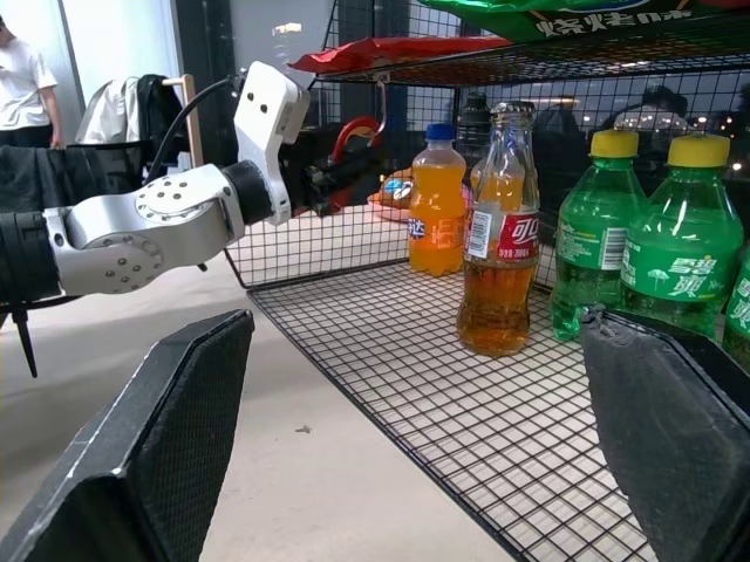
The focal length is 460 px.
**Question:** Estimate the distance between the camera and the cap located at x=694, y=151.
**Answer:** The cap located at x=694, y=151 sits about 26.5cm away.

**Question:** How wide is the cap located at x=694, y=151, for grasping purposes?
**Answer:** Around 1.8cm across.

